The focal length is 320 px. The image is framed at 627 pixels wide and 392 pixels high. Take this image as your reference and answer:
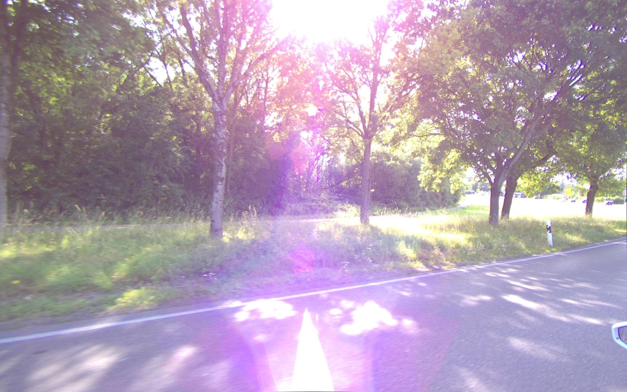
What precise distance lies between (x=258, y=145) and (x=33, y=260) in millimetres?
17915

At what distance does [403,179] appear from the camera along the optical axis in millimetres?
44867

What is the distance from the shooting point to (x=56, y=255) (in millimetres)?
6037

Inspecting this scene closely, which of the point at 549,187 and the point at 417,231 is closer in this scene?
the point at 417,231

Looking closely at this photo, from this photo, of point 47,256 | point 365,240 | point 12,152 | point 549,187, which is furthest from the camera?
point 549,187

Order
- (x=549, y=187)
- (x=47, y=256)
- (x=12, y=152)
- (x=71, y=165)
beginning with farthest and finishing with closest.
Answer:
(x=549, y=187)
(x=71, y=165)
(x=12, y=152)
(x=47, y=256)

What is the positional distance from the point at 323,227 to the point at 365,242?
15.5 feet

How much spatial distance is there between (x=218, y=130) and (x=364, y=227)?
6.83m

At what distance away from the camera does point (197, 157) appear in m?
23.2

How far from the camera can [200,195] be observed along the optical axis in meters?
20.2

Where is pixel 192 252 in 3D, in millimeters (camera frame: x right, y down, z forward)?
(-2703, 1122, 7017)

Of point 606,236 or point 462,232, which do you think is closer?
point 462,232

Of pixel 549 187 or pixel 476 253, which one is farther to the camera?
pixel 549 187

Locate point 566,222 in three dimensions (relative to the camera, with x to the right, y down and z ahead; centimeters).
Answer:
(1395, 130, 1791)

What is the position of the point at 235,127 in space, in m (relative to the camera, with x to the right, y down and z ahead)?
(-6.11, -5.17, 24.49)

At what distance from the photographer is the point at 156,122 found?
17.1 meters

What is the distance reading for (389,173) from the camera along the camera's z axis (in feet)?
139

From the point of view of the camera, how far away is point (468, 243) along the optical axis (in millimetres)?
11417

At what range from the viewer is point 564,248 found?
35.7 feet

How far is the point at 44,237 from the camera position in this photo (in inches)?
306

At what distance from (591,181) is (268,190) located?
30858 millimetres

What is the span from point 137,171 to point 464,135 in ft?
62.4

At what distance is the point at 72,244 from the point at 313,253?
17.7ft
